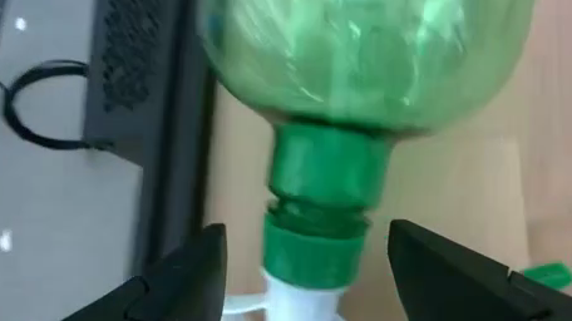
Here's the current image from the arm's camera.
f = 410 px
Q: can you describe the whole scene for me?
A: a see-through green container with a green neck and a white part at its end sits over a light wood-coloured surface, between two black gripper fingers. on the left there's a dark object with a textured patch and a loop of black cord, next to a grey area. a bit of something green also pokes in at the right edge.
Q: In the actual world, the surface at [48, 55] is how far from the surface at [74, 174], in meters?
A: 0.424
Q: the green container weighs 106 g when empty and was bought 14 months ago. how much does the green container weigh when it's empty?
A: 106 g
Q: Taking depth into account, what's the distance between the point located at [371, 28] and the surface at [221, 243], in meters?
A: 0.060
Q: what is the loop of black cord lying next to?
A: it's next to the dark object with the textured patch, over the grey area.
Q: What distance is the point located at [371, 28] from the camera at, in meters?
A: 0.091
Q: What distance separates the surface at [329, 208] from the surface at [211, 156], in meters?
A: 0.064
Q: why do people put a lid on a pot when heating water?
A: it keeps the heat in so the water boils faster.
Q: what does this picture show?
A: it's a close-up of a translucent green container with a green neck, seen between a gripper's two black fingers.
